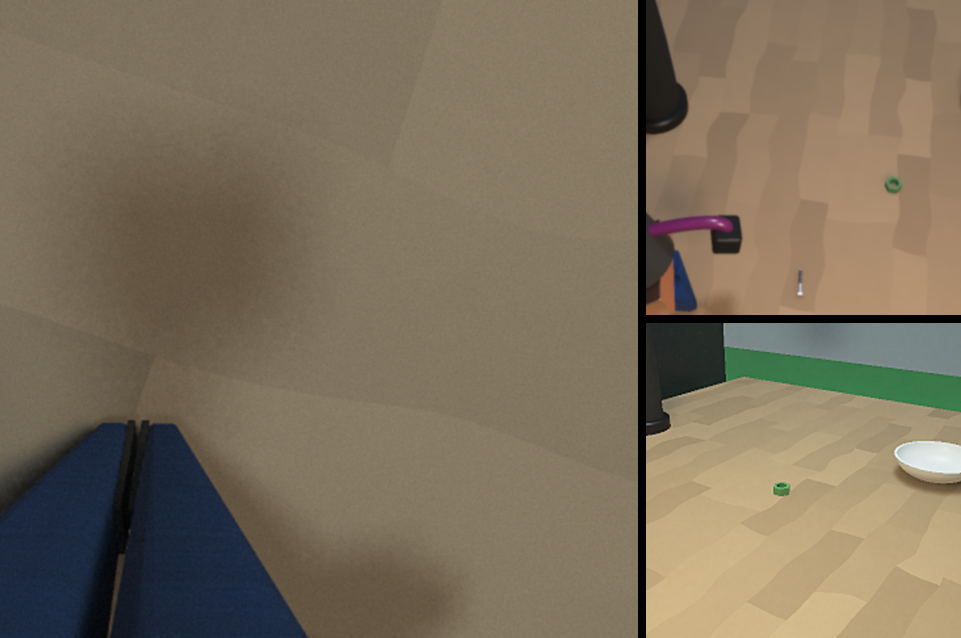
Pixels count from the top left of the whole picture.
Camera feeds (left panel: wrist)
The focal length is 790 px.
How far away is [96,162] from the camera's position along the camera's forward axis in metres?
0.122

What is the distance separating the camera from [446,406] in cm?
14.9

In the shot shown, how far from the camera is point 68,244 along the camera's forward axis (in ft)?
0.402

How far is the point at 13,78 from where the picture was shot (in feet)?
0.379

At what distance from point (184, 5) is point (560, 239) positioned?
78 mm

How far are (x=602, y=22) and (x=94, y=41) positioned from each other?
0.287 ft

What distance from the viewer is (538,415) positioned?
0.509 feet

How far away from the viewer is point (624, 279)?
155mm

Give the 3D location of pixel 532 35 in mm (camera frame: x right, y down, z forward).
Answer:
(36, -48, 140)

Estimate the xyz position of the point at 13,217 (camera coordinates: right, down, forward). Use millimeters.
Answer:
(-48, -16, 119)

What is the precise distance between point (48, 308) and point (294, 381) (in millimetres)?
44

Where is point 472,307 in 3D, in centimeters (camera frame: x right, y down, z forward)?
(2.7, -0.2, 14.7)

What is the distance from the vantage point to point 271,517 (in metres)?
0.143

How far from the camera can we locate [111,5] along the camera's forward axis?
0.387 ft

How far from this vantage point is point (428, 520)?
0.500 ft
